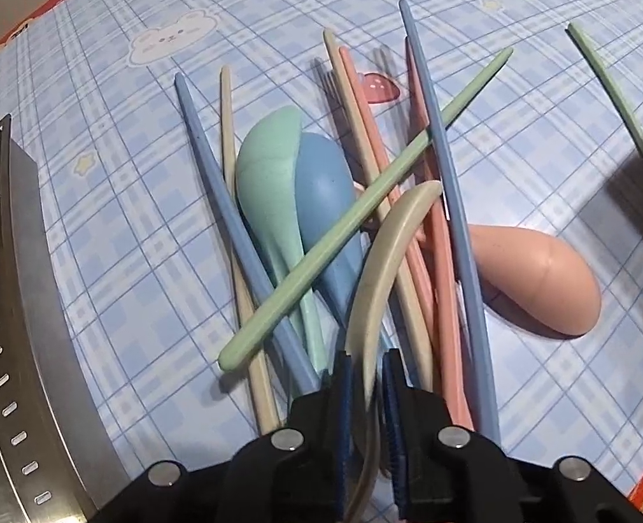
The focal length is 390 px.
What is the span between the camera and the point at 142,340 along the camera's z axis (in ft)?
0.502

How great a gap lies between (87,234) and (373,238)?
0.142 meters

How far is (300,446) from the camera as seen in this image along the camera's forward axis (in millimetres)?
74

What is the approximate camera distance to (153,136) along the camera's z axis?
0.192 m

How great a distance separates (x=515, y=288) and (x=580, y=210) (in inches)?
2.63

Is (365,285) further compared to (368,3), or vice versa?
(368,3)

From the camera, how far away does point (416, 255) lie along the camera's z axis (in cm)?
14.4

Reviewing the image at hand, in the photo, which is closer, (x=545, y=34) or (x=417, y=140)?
(x=417, y=140)

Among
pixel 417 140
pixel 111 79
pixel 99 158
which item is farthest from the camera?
pixel 111 79

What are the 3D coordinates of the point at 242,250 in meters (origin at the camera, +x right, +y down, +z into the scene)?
(-0.032, -0.005, 0.155)

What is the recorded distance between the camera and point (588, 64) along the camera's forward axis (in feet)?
0.640

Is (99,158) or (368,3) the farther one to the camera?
(368,3)

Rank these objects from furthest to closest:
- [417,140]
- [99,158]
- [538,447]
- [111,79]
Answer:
[111,79] > [99,158] > [417,140] > [538,447]

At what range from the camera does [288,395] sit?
0.462ft

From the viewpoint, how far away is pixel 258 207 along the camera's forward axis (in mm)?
150

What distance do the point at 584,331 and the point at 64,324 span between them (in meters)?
0.232

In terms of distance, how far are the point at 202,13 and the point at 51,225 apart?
0.177 meters

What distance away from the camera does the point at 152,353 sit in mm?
151

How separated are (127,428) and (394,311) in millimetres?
121

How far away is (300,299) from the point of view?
0.433 feet

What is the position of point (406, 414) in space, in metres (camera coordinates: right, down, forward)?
(0.019, 0.035, 0.083)

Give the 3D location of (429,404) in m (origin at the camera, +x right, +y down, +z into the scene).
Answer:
(0.025, 0.034, 0.087)
